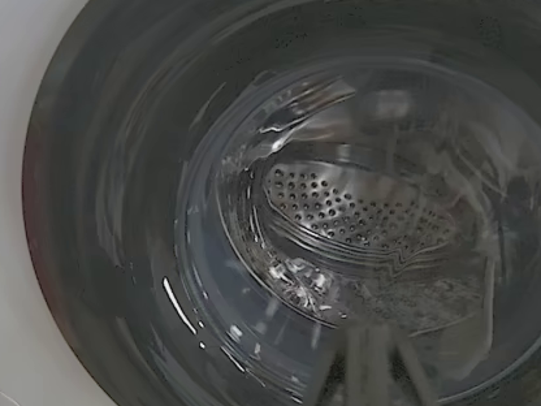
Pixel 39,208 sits 500 mm from the camera.
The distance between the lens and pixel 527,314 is 500 mm.
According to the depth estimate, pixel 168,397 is 576 mm from the camera.
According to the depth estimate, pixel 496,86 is 425 mm from the camera.
